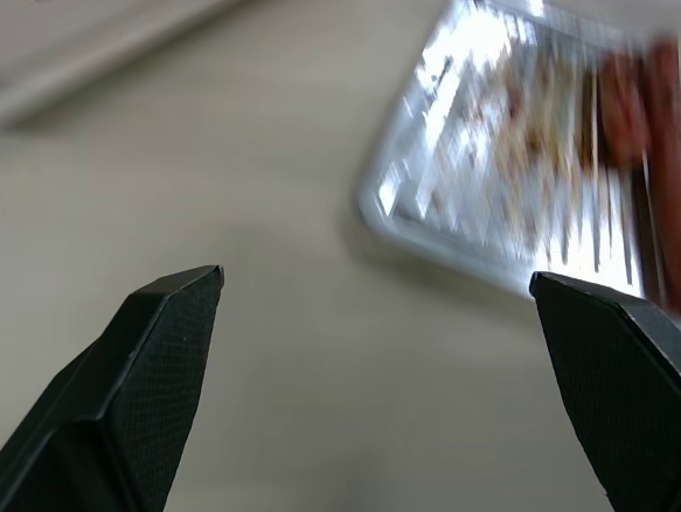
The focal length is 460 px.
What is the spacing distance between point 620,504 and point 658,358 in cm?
2.4

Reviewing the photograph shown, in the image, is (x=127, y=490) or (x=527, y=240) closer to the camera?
(x=127, y=490)

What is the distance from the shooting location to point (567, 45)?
10.30 inches

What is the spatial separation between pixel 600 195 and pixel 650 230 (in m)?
0.03

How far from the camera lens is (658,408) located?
61 mm

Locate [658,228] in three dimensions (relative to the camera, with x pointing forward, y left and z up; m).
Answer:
(0.197, -0.139, 0.012)

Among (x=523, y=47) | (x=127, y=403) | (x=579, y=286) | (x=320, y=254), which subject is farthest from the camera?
(x=523, y=47)

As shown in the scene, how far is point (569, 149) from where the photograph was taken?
0.718 ft

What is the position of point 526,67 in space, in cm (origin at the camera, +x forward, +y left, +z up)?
(24.4, -10.0, 10.2)

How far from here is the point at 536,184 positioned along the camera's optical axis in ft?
0.67

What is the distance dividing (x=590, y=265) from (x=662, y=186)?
0.06 metres

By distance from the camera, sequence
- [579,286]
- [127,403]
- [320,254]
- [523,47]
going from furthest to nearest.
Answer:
[523,47] > [320,254] > [579,286] > [127,403]

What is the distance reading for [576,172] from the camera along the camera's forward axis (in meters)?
0.21

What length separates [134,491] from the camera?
6.3 centimetres

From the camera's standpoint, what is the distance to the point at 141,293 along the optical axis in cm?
7.5

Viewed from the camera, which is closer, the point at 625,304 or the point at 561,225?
the point at 625,304

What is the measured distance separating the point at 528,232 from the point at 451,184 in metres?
0.04

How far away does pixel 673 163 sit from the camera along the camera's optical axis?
0.676ft

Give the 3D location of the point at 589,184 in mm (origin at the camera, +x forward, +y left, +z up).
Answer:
(209, -115, 33)

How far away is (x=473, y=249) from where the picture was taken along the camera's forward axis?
177 mm

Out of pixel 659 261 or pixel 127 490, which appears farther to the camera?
pixel 659 261
